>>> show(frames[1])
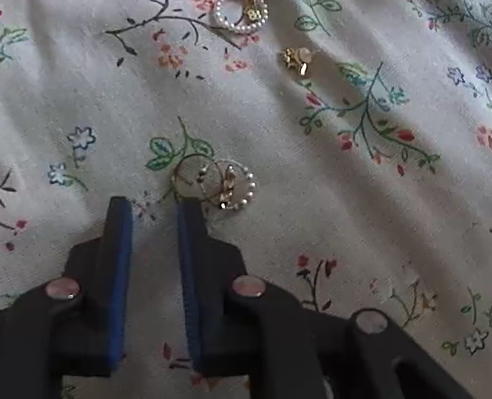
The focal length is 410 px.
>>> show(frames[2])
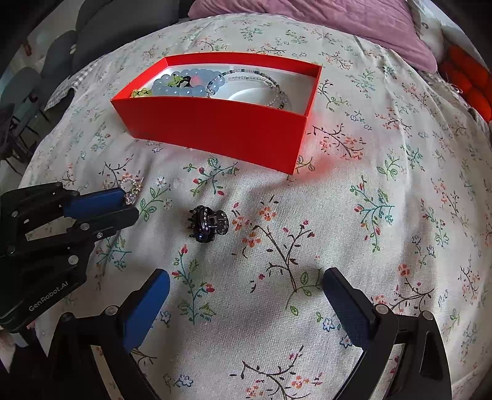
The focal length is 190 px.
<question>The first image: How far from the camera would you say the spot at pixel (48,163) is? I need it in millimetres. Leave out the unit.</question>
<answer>119</answer>
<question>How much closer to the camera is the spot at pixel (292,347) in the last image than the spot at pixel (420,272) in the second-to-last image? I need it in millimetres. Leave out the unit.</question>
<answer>34</answer>
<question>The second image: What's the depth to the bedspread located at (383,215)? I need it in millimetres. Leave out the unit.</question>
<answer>118</answer>
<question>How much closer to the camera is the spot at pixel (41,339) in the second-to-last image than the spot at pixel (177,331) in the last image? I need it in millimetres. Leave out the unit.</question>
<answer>37</answer>
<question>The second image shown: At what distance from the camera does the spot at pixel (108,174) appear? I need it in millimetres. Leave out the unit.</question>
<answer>149</answer>
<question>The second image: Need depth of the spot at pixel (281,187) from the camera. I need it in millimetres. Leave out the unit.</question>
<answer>131</answer>
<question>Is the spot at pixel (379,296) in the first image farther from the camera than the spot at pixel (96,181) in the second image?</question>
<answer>no</answer>
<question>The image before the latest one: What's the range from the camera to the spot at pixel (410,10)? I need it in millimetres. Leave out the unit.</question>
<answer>153</answer>
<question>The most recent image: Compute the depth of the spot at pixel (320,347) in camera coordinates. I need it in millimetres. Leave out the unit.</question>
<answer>89</answer>
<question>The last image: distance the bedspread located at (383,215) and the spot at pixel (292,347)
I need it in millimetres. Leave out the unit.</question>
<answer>114</answer>
